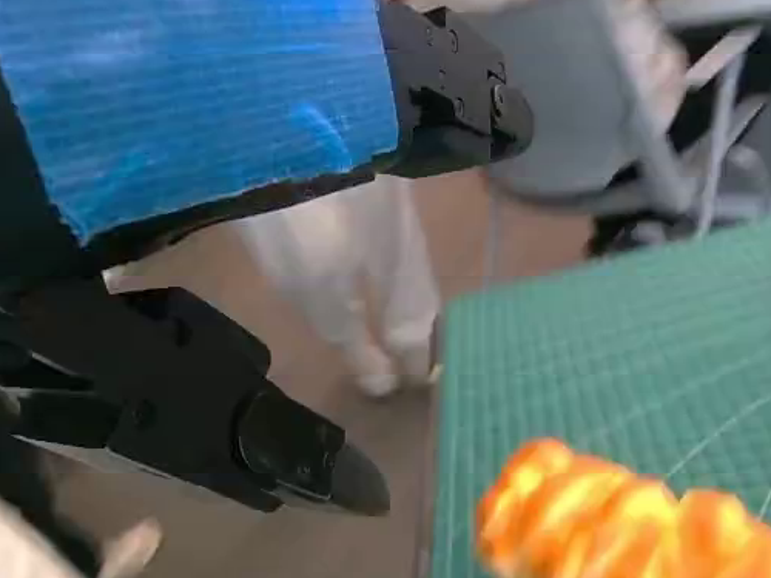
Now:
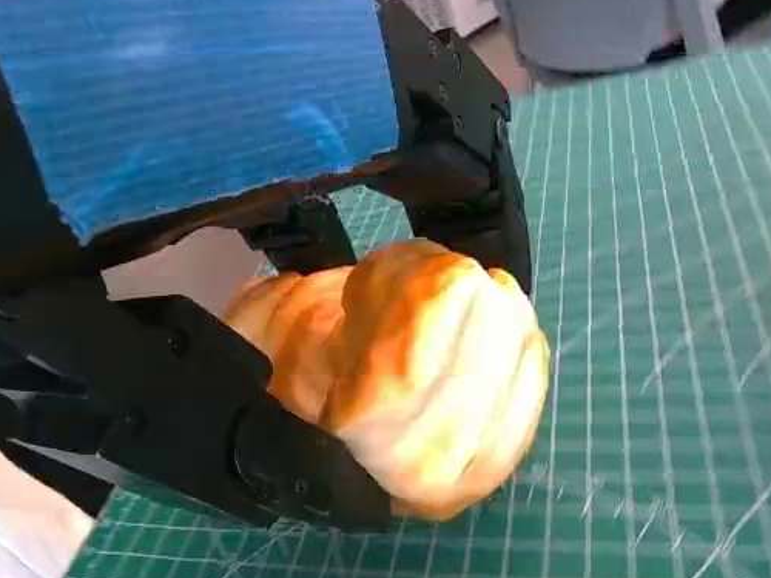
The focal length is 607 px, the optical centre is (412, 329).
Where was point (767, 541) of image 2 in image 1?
out of view
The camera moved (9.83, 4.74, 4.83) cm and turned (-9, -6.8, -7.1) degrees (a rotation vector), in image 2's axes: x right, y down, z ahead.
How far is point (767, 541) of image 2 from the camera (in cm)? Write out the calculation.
In image 1: out of view, so can't triangulate
Depth by eye ≈ 13.5 cm
